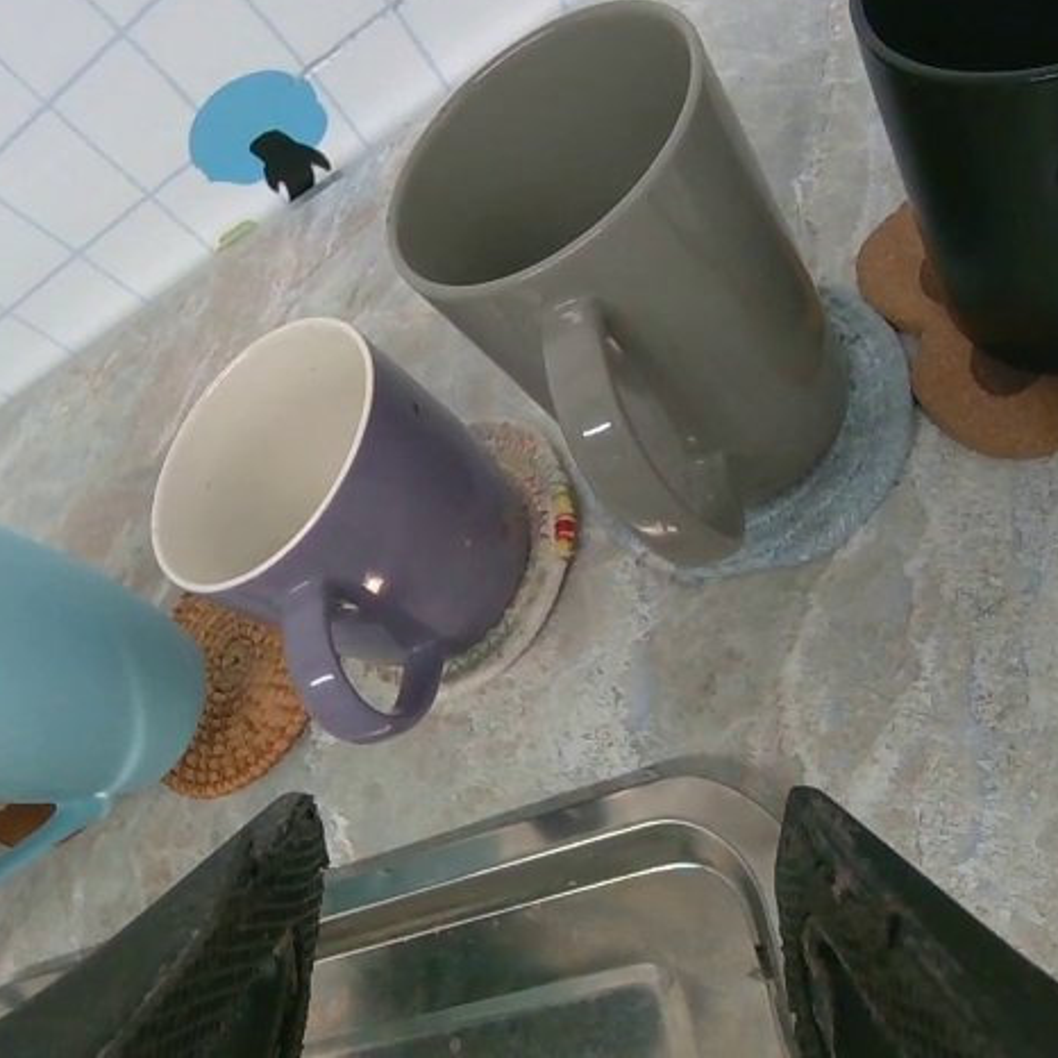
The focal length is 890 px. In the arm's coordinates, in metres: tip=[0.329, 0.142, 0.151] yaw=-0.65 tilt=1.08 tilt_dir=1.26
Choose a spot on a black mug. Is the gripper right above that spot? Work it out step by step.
Black mug: at (1022, 173)
Where the gripper would land: (887, 939)
Error right in the image ≈ 0.069 m
Error up in the image ≈ 0.125 m
Image right, in the arm's axes = (cos(yaw), sin(yaw)) = (cos(-0.65), sin(-0.65)) = (0.796, -0.605)
Image up, in the arm's axes = (-sin(yaw), cos(yaw)) = (0.605, 0.796)
Move = error right * image right + error up * image up = 0.069 * (0.796, -0.605) + 0.125 * (0.605, 0.796) = (0.131, 0.058) m
Goal = tip + move = (0.329, 0.142) + (0.131, 0.058) = (0.460, 0.200) m
Distance to move = sqrt(0.131^2 + 0.058^2) = 0.143 m
Lined up (within 0.02 m)? 0.143 >= 0.02, so no
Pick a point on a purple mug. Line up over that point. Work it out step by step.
Purple mug: at (364, 514)
Where the gripper would land: (887, 939)
Error right in the image ≈ -0.091 m
Error up in the image ≈ 0.098 m
Image right, in the arm's axes = (cos(yaw), sin(yaw)) = (cos(-0.65), sin(-0.65)) = (0.796, -0.605)
Image up, in the arm's axes = (-sin(yaw), cos(yaw)) = (0.605, 0.796)
Move = error right * image right + error up * image up = -0.091 * (0.796, -0.605) + 0.098 * (0.605, 0.796) = (-0.013, 0.133) m
Goal = tip + move = (0.329, 0.142) + (-0.013, 0.133) = (0.316, 0.275) m
Distance to move = sqrt((-0.013)^2 + 0.133^2) = 0.134 m
Lined up before the move (within 0.02 m)? 0.134 >= 0.02, so no
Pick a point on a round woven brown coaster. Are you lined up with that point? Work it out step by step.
Round woven brown coaster: at (239, 709)
Where the gripper would land: (887, 939)
Error right in the image ≈ -0.223 m
Error up in the image ≈ 0.090 m
Image right, in the arm's axes = (cos(yaw), sin(yaw)) = (cos(-0.65), sin(-0.65)) = (0.796, -0.605)
Image up, in the arm's axes = (-sin(yaw), cos(yaw)) = (0.605, 0.796)
Move = error right * image right + error up * image up = -0.223 * (0.796, -0.605) + 0.090 * (0.605, 0.796) = (-0.123, 0.207) m
Goal = tip + move = (0.329, 0.142) + (-0.123, 0.207) = (0.206, 0.349) m
Distance to move = sqrt((-0.123)^2 + 0.207^2) = 0.241 m
Lined up (within 0.02 m)? 0.241 >= 0.02, so no
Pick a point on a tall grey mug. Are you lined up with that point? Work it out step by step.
Tall grey mug: at (639, 264)
Where the gripper would land: (887, 939)
Error right in the image ≈ 0.001 m
Error up in the image ≈ 0.114 m
Image right, in the arm's axes = (cos(yaw), sin(yaw)) = (cos(-0.65), sin(-0.65)) = (0.796, -0.605)
Image up, in the arm's axes = (-sin(yaw), cos(yaw)) = (0.605, 0.796)
Move = error right * image right + error up * image up = 0.001 * (0.796, -0.605) + 0.114 * (0.605, 0.796) = (0.070, 0.090) m
Goal = tip + move = (0.329, 0.142) + (0.070, 0.090) = (0.399, 0.232) m
Distance to move = sqrt(0.070^2 + 0.090^2) = 0.114 m
Lined up (within 0.02 m)? 0.114 >= 0.02, so no
